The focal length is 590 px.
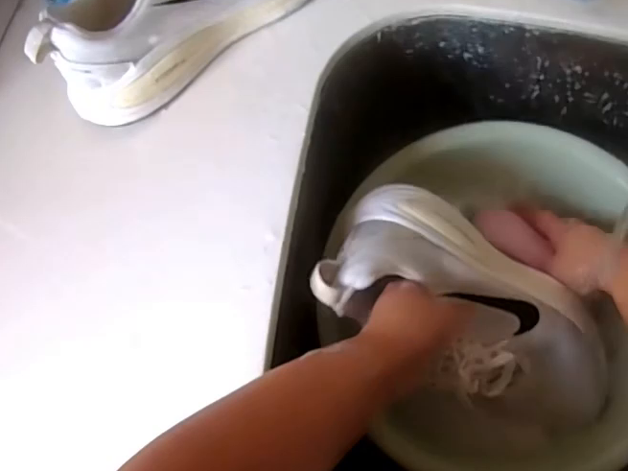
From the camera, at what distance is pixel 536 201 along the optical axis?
541mm

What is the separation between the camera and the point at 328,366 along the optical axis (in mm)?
330

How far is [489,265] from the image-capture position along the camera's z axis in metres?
0.443

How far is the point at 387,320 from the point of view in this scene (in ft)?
1.246

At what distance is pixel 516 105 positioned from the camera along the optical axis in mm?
553

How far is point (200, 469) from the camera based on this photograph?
0.266 metres

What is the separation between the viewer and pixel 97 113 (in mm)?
437

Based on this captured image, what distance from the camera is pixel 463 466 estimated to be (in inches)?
17.09

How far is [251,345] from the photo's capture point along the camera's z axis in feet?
1.248
